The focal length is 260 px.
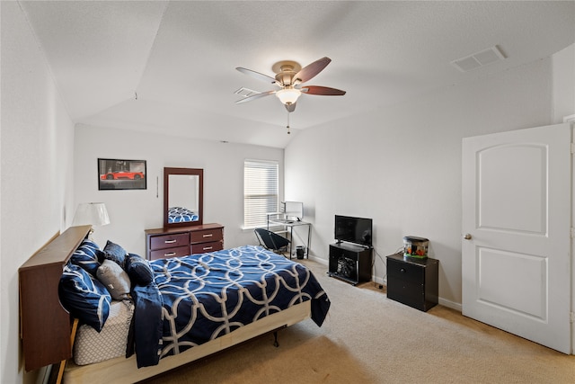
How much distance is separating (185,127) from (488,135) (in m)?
4.31

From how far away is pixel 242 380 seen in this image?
81.4 inches

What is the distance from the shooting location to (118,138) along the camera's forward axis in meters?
4.20

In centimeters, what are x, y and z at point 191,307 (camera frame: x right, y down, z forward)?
(-74, 89, 204)

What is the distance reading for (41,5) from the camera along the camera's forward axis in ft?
4.46

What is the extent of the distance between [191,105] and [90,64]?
1.84 m

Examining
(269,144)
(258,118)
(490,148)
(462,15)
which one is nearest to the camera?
(462,15)

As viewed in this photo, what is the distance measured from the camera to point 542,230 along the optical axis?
250cm

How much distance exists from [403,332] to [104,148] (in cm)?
475

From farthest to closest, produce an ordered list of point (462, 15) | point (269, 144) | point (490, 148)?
point (269, 144) > point (490, 148) > point (462, 15)

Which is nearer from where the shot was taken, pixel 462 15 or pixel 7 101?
pixel 7 101

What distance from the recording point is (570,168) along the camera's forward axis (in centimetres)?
233

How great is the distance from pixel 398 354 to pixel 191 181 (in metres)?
4.12

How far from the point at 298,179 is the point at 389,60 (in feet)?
11.2

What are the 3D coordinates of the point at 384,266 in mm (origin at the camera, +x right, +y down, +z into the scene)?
(1480, 1143, 4051)

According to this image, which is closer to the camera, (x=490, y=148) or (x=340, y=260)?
(x=490, y=148)

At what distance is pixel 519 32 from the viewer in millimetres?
2133

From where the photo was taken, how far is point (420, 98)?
3.57 meters

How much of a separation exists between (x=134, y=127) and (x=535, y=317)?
562 cm

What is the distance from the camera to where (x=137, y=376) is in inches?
73.7

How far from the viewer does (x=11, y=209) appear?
1.29 metres

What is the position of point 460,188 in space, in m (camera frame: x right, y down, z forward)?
(2.09, -0.04, 3.20)

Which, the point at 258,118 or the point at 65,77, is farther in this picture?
the point at 258,118
